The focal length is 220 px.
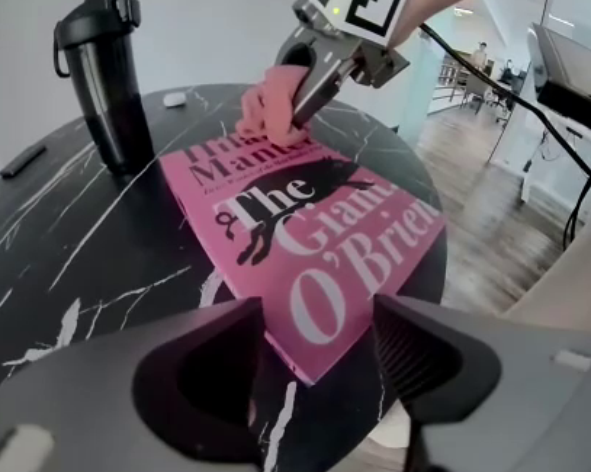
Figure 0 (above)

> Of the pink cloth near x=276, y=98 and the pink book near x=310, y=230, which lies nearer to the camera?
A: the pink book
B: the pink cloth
A
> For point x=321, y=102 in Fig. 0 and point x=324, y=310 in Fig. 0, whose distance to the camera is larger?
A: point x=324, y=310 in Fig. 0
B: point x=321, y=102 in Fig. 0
B
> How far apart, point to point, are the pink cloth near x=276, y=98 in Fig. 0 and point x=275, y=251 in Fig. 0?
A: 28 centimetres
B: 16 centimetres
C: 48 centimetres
B
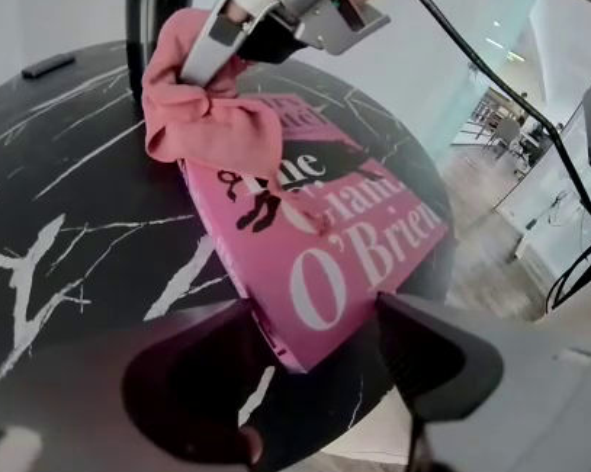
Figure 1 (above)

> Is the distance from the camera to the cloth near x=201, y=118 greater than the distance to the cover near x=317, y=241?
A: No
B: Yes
B
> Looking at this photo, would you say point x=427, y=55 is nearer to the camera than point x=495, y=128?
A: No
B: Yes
B
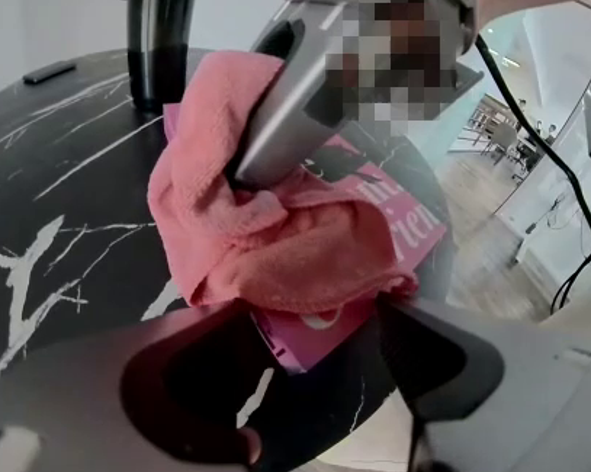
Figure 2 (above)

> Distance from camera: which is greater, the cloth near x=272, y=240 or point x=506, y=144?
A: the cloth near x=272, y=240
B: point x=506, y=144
B
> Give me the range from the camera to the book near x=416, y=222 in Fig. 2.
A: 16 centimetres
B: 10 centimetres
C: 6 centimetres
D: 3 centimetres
A
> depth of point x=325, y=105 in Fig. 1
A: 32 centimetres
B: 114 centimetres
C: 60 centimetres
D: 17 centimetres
A
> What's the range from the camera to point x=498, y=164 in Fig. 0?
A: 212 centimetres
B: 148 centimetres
B
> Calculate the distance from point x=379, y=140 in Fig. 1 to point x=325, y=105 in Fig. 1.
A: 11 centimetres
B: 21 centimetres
A
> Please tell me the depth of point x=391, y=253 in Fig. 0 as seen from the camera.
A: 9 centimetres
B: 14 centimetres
B
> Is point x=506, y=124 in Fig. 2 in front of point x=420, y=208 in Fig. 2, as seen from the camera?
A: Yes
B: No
B
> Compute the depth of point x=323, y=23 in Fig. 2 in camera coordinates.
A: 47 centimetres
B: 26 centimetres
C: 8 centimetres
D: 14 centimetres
C
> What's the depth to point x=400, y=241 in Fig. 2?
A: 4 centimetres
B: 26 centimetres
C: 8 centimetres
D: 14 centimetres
D
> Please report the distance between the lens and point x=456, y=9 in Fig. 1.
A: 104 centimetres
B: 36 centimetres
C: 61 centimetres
C
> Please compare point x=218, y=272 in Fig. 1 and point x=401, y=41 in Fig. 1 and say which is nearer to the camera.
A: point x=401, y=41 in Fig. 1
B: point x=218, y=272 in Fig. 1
B
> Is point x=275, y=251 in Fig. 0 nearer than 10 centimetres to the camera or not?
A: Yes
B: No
B
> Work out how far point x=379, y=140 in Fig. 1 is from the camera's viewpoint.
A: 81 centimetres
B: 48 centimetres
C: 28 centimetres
C
